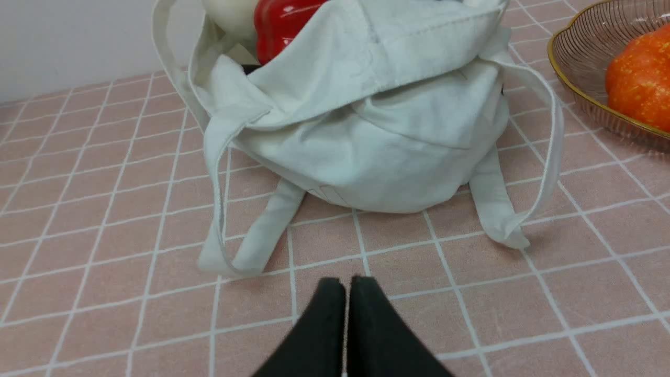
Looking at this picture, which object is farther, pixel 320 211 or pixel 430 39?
pixel 320 211

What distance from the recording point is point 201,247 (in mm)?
319

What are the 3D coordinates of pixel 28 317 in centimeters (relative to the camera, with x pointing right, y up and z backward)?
(-18.8, -7.5, -28.9)

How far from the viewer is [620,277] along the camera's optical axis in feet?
0.883

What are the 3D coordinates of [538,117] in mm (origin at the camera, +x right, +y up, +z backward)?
(165, 63, -389)

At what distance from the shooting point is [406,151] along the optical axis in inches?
9.99

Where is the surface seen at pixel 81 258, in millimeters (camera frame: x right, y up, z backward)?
(-174, -43, -323)

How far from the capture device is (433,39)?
251 mm

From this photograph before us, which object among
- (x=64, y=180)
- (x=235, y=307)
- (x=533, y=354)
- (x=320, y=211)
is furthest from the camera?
(x=64, y=180)

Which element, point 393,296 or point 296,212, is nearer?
point 393,296

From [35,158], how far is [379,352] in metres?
0.441

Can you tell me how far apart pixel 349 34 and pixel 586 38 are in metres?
0.276

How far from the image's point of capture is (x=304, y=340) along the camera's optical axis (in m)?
0.085

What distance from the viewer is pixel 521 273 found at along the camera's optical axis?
278 millimetres

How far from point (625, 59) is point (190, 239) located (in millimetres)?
330

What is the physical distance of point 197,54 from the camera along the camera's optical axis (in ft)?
0.998

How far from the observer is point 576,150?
0.354 meters

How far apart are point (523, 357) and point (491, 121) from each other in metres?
0.133

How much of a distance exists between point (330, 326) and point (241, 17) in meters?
0.256

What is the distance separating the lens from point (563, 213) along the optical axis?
0.308 m

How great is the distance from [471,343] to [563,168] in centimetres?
16.2

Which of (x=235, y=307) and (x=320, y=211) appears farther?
(x=320, y=211)

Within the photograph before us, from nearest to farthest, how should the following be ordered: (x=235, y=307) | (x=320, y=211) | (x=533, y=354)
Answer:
(x=533, y=354), (x=235, y=307), (x=320, y=211)
